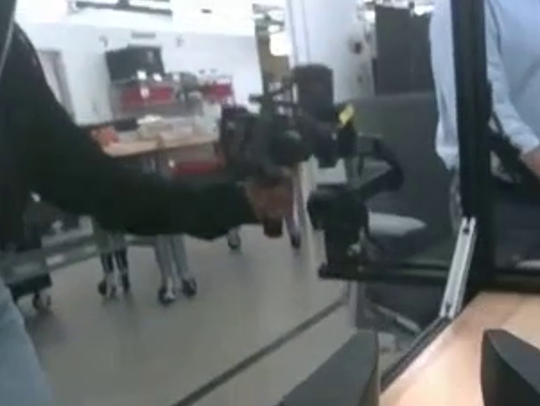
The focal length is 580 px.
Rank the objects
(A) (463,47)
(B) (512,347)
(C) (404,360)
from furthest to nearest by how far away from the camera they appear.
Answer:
1. (A) (463,47)
2. (C) (404,360)
3. (B) (512,347)

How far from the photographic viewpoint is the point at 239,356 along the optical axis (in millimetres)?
2693

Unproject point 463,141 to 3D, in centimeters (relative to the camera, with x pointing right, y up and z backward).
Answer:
(26.8, 8.6, -77.8)

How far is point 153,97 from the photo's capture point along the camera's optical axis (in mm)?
4650

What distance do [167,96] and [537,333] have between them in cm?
429.2

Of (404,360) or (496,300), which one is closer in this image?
(404,360)

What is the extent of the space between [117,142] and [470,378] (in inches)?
121.96

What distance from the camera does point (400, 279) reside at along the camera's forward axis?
0.888m

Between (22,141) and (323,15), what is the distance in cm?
403.0

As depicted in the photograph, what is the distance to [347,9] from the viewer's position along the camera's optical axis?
4520 mm

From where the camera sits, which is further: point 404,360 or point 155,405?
point 155,405

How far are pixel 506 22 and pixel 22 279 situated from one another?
2.971 meters

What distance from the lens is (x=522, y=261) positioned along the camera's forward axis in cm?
89.0

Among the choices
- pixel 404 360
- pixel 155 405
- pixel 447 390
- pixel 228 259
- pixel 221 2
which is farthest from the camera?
pixel 221 2

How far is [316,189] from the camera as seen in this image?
935mm

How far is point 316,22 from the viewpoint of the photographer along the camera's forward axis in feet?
14.719

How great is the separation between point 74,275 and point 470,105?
398.3 centimetres

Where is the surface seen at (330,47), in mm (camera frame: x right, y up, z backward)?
(485, 1177, -4521)

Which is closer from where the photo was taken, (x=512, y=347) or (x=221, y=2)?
(x=512, y=347)

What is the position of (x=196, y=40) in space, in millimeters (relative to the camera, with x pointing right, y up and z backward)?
(-543, 1267, -4855)

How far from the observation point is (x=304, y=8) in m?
4.459

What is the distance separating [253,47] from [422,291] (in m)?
4.405

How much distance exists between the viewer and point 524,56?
1.224m
